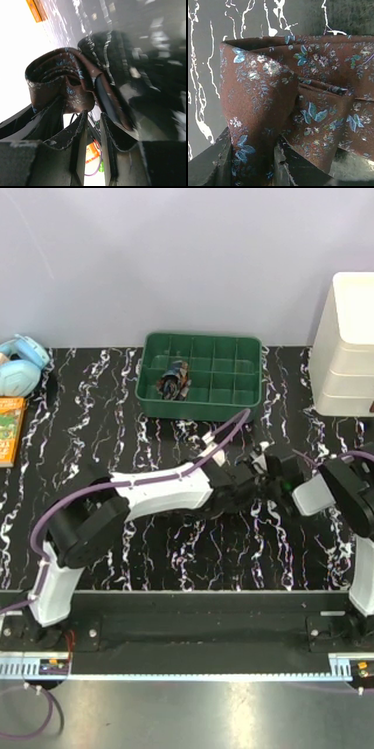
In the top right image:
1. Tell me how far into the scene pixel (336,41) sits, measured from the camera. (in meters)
0.154 m.
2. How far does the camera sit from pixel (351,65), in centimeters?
14.6 cm.
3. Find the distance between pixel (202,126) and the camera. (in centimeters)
27.2 cm.
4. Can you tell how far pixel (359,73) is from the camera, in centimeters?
14.5 cm.
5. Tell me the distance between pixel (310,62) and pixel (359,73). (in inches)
1.2 in.
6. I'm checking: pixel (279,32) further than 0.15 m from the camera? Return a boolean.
True
